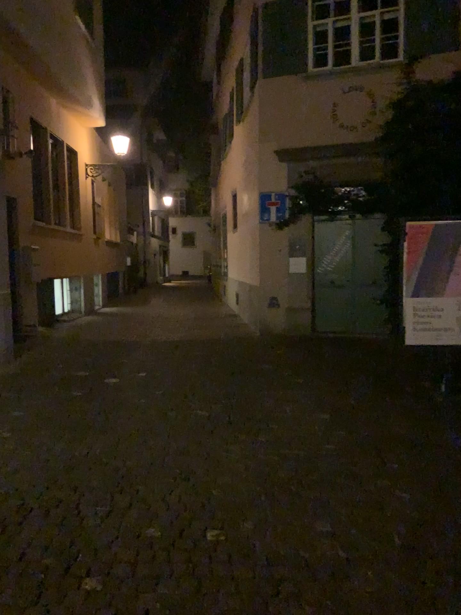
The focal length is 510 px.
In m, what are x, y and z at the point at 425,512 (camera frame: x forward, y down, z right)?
(3.23, 1.33, 1.24)

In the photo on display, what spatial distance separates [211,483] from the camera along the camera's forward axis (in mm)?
3525

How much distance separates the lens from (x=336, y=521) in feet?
10.2

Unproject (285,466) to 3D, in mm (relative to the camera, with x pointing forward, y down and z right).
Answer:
(3834, 1239, 422)

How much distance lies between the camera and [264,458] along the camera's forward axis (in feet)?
12.9

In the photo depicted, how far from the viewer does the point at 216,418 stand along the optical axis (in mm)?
4840

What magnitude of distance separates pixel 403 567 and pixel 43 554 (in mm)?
1864

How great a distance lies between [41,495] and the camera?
10.7ft

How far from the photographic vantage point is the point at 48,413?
4820 millimetres

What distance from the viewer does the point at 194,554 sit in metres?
2.69

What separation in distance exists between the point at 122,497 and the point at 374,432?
90.4 inches

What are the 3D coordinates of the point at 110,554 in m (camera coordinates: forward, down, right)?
(2.66, 1.32, -0.62)

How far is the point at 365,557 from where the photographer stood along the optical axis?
8.98 ft

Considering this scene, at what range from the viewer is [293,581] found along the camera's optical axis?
2.52 meters
